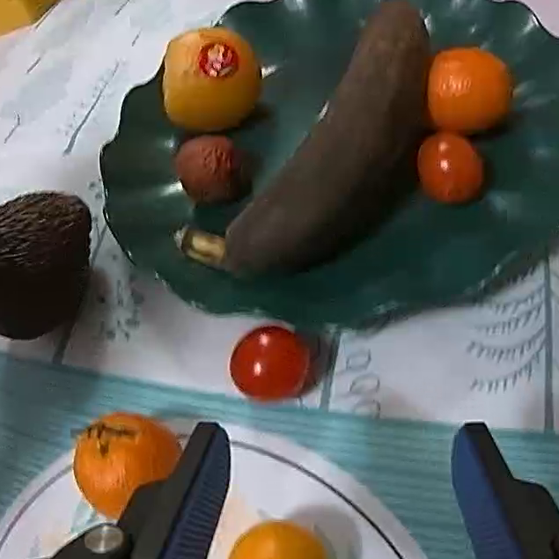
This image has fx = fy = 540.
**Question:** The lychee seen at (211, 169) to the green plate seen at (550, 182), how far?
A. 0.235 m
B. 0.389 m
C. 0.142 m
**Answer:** C

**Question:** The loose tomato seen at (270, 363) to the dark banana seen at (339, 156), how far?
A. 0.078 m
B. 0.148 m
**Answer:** A

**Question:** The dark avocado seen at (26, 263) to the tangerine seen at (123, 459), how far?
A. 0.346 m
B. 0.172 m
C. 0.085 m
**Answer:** C

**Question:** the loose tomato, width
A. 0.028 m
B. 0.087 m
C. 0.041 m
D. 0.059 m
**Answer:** A

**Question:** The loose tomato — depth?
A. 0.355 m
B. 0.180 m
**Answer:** B

